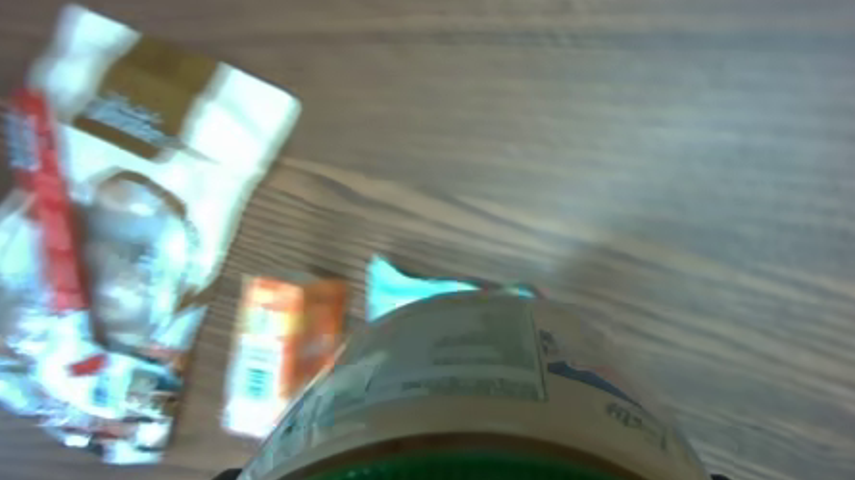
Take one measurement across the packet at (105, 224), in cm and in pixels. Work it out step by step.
Real size ≈ 22.0 cm
Opposite edges: (28, 414), (178, 48)
Size in pixels = √((178 - 28)² + (414 - 48)²) = 396 px
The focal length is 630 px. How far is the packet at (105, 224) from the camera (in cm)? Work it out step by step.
Distance = focal length · real size / size in pixels = 630 · 22.0 / 396 = 35.0 cm
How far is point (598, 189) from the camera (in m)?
0.293
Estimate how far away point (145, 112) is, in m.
0.325
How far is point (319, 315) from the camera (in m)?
0.301
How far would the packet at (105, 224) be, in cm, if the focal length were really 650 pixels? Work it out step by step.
Distance = focal length · real size / size in pixels = 650 · 22.0 / 396 = 36.1 cm
